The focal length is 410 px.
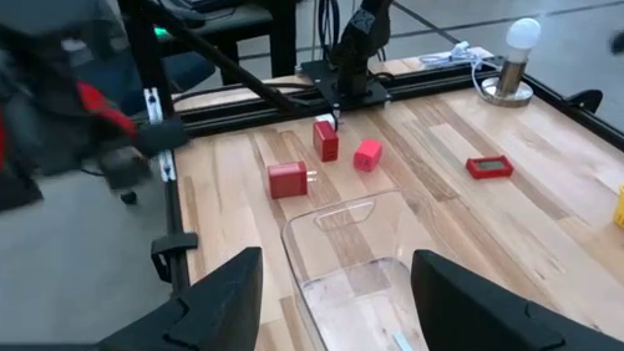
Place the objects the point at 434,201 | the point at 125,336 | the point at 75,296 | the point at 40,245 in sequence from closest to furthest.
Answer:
the point at 125,336, the point at 434,201, the point at 75,296, the point at 40,245

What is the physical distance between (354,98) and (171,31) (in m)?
0.358

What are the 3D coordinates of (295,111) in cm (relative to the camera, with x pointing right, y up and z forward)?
(-3.2, 12.2, 78.1)

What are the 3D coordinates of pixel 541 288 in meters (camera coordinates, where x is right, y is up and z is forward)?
(0.275, -0.136, 0.482)

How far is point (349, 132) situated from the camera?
2.474 feet

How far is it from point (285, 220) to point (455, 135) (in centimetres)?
36.8

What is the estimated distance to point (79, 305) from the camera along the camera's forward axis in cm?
148.0

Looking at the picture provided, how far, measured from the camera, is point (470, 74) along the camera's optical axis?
91.1 centimetres

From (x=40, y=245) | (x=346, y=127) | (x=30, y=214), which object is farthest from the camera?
(x=30, y=214)

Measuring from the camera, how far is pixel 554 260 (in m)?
0.514

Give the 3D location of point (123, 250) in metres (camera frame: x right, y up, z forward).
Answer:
(-0.805, -0.323, 1.690)

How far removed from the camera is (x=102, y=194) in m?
1.983

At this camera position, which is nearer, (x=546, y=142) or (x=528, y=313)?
(x=528, y=313)

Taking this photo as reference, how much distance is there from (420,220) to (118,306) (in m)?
1.331

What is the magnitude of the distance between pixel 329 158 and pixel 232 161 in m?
0.165

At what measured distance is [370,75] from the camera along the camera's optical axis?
2.867 ft

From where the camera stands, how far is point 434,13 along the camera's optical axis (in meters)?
3.946

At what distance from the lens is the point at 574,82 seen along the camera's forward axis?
2.835 metres

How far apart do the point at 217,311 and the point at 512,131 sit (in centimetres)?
79.1

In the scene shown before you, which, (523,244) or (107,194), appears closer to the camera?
(523,244)

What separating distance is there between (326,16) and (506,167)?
136.1cm

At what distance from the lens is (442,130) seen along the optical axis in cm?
75.8

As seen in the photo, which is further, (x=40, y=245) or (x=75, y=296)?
(x=40, y=245)
